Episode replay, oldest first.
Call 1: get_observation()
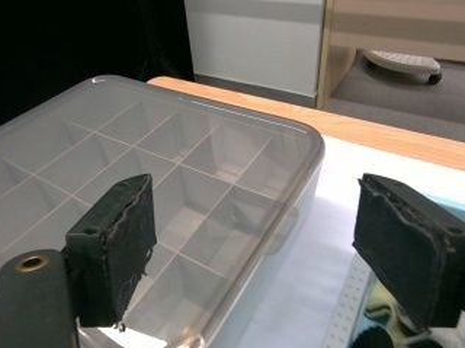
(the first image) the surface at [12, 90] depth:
112.9 cm.
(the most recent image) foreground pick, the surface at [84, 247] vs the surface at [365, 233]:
The surface at [84, 247].
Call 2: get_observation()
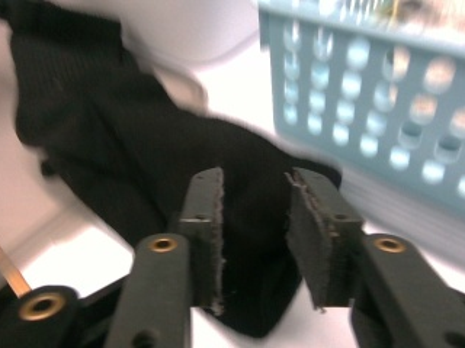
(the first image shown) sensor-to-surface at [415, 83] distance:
163.8 cm.
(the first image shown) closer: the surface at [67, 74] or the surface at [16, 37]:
The surface at [16, 37].
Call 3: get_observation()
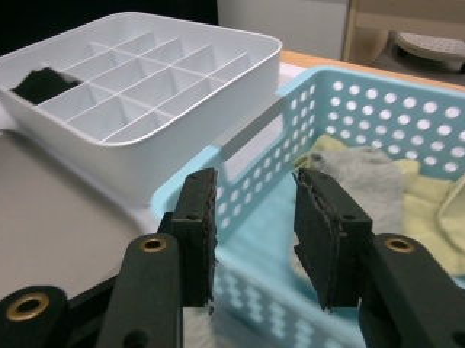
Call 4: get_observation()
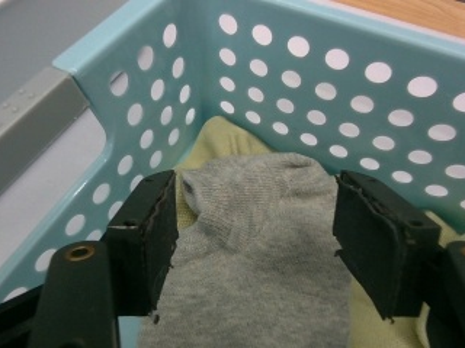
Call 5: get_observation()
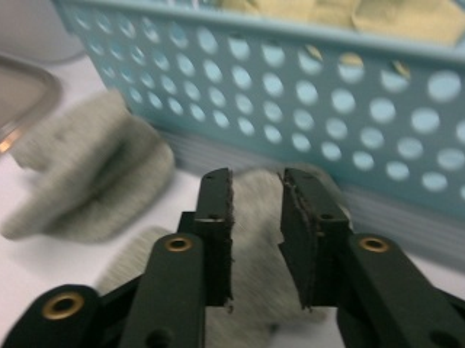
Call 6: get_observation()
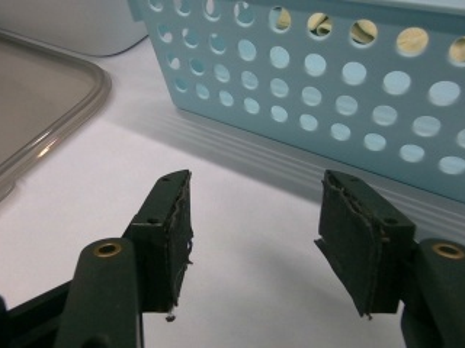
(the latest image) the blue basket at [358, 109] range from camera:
12.8 cm.
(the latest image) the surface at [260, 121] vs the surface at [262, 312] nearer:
The surface at [262, 312].
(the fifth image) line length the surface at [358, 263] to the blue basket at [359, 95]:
7.7 cm.
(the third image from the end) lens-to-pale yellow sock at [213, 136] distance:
16.1 cm.
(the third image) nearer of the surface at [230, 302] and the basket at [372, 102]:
The surface at [230, 302].
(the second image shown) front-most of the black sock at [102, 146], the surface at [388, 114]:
The surface at [388, 114].
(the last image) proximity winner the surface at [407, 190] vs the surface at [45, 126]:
The surface at [407, 190].
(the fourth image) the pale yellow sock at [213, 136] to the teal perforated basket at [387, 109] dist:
8.0 cm.
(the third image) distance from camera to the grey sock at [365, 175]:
24.8 cm.
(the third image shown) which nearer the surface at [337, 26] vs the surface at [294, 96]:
The surface at [294, 96].
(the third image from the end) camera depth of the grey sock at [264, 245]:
11.9 cm.
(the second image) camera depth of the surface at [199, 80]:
23.8 cm.
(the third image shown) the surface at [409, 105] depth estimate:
25.3 cm.
